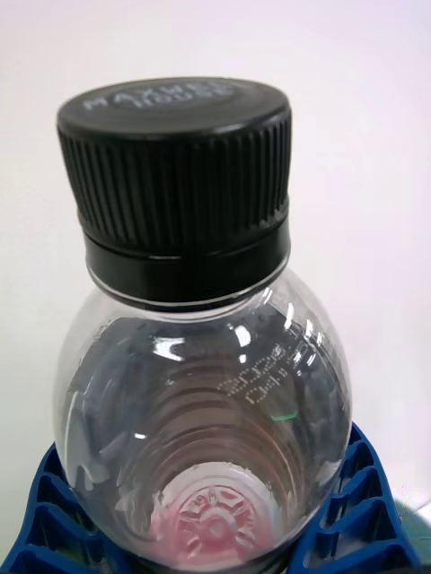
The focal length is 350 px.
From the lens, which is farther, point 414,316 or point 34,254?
point 414,316

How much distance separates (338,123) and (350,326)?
0.267 m

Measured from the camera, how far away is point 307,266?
1.430 feet

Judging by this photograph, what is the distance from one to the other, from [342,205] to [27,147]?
0.354 meters

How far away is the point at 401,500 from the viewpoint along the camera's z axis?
72.6 cm

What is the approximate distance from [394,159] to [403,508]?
0.713 meters

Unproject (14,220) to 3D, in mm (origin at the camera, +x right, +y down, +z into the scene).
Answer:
(-159, -55, 279)

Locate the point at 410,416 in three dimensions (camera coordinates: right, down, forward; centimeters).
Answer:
(36.6, 23.9, 65.2)

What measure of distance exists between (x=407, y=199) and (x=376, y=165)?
8.9 cm

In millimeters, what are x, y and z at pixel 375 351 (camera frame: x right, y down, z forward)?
(251, 97, 545)

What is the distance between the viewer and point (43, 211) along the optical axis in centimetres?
28.8

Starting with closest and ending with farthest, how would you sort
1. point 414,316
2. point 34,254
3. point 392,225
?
1. point 34,254
2. point 392,225
3. point 414,316

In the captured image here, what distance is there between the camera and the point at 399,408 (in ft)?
2.032

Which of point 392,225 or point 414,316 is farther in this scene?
point 414,316

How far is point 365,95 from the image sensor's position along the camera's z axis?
0.400 meters

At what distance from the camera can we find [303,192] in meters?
0.407

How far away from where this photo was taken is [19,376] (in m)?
0.296

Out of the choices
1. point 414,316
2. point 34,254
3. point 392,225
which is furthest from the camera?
point 414,316

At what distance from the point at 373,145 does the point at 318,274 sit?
0.173m

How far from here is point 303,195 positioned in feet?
1.338

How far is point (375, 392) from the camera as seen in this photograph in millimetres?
569

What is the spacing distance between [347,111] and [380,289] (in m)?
0.256
